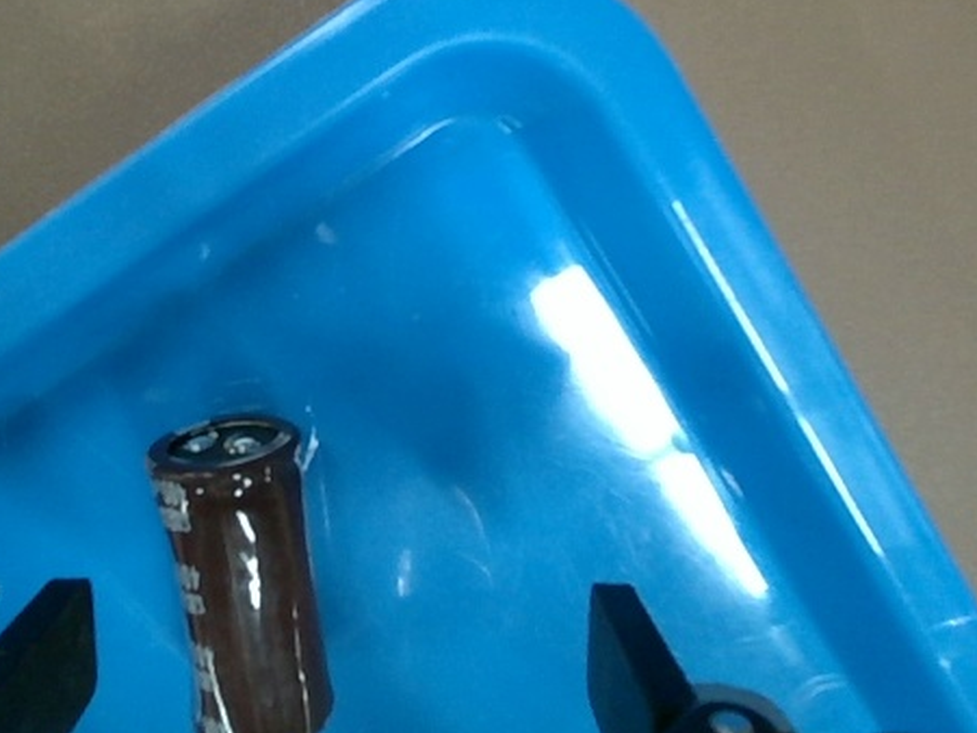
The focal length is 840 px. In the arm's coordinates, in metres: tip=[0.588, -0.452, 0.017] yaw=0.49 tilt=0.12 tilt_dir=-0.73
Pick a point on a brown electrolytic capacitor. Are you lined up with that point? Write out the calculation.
Brown electrolytic capacitor: pixel (239, 588)
Where the gripper would land: (344, 575)
Error right in the picture ~ -0.018 m
Error up in the picture ~ 0.014 m
Picture right, in the arm's axes = (cos(yaw), sin(yaw)) = (cos(0.49), sin(0.49)) = (0.882, 0.471)
Picture up, in the arm's axes = (-sin(yaw), cos(yaw)) = (-0.471, 0.882)
Move = error right * picture right + error up * picture up = -0.018 * (0.882, 0.471) + 0.014 * (-0.471, 0.882) = (-0.022, 0.004) m
New position = tip + move = (0.588, -0.452) + (-0.022, 0.004) = (0.566, -0.448) m
Length of the move = sqrt((-0.022)**2 + 0.004**2) = 0.022 m
Lined up (within 0.02 m)? 0.022 >= 0.02, so no
